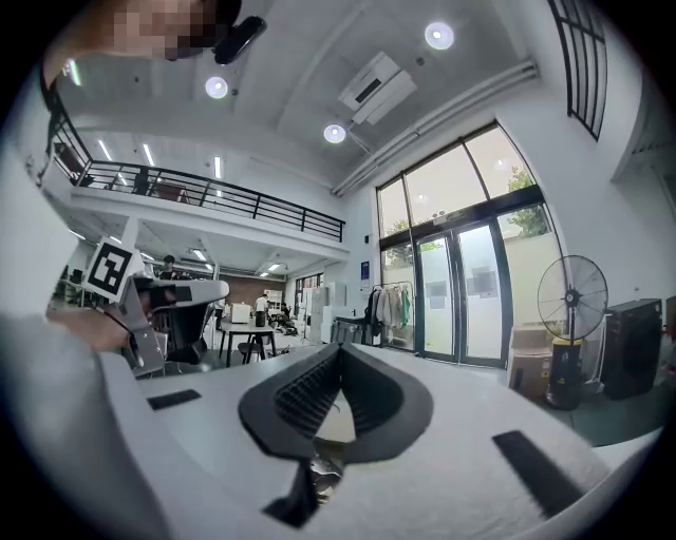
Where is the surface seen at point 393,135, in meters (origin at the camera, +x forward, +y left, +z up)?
(3.682, -1.561, 3.750)

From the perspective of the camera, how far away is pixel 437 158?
119.32 inches

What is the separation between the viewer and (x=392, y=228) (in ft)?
13.013

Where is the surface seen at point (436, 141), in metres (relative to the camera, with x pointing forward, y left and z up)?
(2.740, -2.232, 2.837)

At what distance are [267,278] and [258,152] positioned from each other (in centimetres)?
505.3

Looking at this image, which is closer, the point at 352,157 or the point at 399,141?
the point at 399,141

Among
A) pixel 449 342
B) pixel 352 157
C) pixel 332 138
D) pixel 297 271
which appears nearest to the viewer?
pixel 449 342

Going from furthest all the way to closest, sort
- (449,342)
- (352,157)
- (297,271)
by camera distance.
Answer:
(297,271), (352,157), (449,342)

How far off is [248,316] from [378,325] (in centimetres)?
259.1

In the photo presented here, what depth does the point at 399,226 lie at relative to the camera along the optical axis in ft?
12.396

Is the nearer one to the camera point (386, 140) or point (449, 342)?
point (449, 342)

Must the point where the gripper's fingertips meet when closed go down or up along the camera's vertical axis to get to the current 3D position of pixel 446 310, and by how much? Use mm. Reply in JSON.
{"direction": "down", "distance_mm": 804}

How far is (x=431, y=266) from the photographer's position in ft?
9.888

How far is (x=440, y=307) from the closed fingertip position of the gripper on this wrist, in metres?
3.366

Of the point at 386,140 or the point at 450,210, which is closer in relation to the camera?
the point at 450,210

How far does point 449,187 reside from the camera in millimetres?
2793

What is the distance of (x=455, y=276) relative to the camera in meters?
2.575

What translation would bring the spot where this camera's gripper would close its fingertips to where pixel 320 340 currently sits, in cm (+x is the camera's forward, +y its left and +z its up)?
(448.4, 56.3, -224.3)

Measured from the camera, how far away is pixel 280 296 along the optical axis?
271.74 inches

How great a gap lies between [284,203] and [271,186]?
70.4 cm

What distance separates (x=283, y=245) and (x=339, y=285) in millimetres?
1975

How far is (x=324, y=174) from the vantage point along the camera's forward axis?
5.081 meters

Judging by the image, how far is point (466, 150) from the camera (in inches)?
95.00

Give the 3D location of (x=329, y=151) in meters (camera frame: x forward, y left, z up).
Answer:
(4.713, 0.344, 3.892)

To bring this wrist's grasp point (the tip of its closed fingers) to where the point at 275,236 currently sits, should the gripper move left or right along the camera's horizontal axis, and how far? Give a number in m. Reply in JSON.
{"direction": "left", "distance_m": 1.553}

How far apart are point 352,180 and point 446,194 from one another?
2.885m

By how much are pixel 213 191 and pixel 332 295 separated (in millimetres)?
4353
